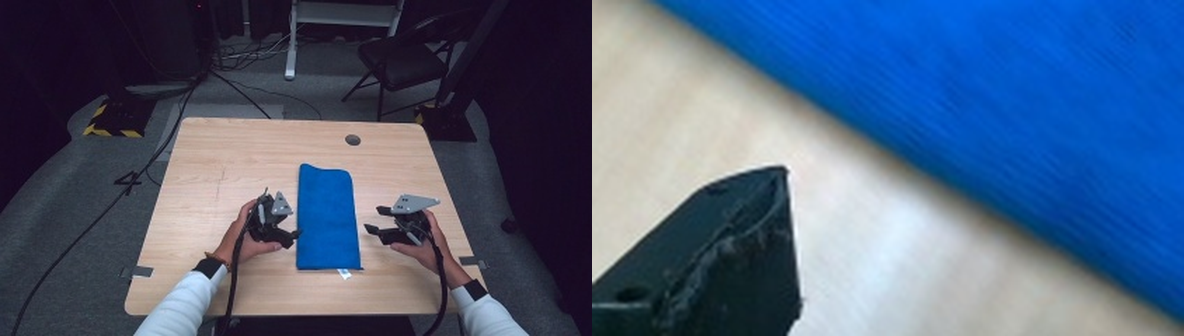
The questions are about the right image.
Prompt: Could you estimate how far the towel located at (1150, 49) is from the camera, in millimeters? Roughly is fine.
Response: About 167 millimetres.

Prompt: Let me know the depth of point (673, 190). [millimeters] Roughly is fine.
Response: About 178 millimetres.

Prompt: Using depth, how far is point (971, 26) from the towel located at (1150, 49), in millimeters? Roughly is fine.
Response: About 45 millimetres.

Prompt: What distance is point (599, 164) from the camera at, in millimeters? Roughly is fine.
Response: About 187 millimetres.

